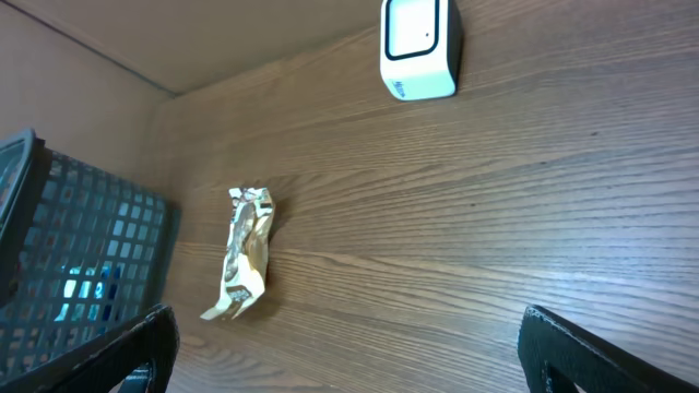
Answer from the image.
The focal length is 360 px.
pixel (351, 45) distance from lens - 23.4in
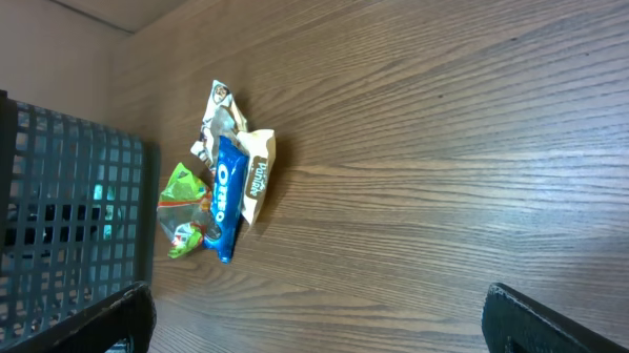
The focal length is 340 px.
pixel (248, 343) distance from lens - 20.1in
